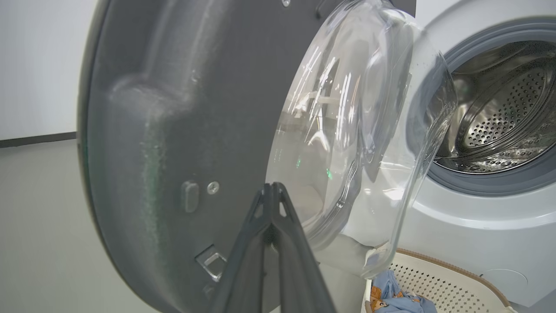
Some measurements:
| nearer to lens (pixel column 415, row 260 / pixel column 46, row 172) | Pixel column 415, row 260. |
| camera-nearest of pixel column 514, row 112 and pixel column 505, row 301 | Pixel column 505, row 301. |
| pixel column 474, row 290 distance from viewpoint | 448 mm. |
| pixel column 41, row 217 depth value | 720 mm. |
